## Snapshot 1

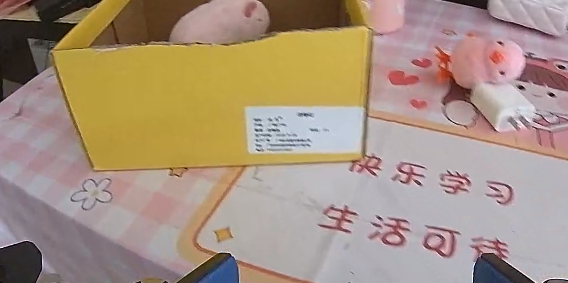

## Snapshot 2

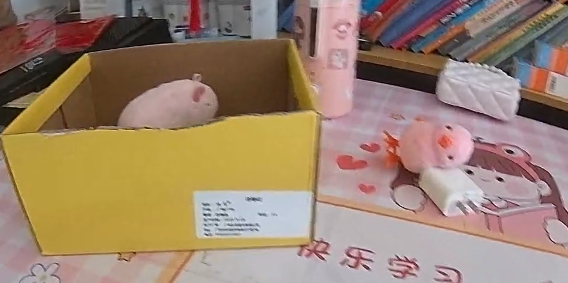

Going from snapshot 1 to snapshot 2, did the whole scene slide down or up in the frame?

down

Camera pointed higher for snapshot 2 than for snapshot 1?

yes

